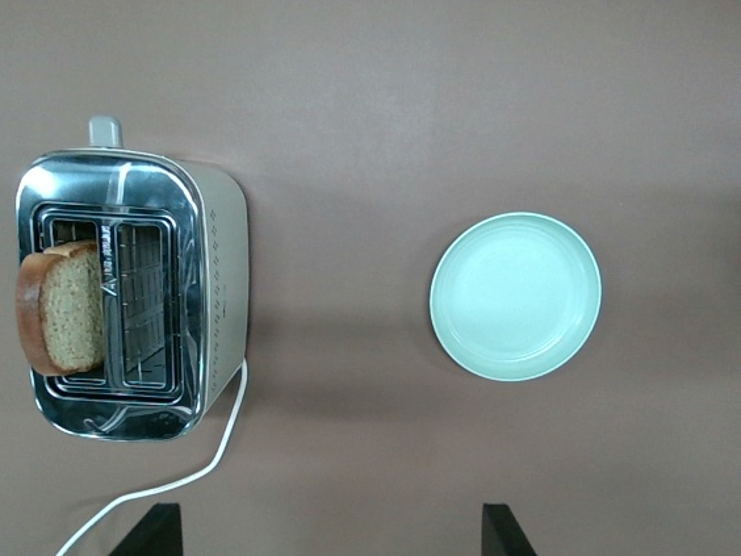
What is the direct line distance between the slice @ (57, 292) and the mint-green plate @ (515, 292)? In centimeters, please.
46.7
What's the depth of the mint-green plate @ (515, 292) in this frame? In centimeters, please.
60.3
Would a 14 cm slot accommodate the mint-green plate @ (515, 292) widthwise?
No.
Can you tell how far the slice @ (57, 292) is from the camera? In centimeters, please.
39.1
